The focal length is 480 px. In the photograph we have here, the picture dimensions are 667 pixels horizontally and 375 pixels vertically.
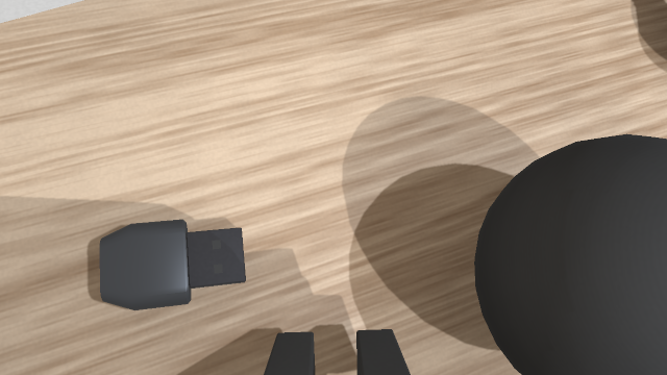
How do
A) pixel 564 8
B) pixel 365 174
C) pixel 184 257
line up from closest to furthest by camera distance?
1. pixel 184 257
2. pixel 365 174
3. pixel 564 8

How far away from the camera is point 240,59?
124 mm

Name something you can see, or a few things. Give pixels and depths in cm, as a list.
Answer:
- plug (167, 263): 10.2 cm
- ball (579, 260): 7.8 cm

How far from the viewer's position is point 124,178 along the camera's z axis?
111mm

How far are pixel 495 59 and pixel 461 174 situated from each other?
0.038m

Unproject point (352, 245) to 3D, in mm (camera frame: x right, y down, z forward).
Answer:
(5, 14, 118)

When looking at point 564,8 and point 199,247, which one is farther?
point 564,8

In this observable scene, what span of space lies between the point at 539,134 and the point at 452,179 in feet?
0.101

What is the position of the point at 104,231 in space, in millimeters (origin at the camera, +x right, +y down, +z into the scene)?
(-51, 10, 108)

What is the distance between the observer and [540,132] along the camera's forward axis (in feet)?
0.449

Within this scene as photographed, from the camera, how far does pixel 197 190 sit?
11.4 cm

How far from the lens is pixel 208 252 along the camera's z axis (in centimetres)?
10.5

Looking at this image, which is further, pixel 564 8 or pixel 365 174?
pixel 564 8

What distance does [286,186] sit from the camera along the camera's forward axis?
0.118 meters

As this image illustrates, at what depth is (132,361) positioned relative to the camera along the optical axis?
4.04 inches

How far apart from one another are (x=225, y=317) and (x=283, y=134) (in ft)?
0.151

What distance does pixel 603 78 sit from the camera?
146mm

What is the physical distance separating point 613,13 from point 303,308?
134 millimetres
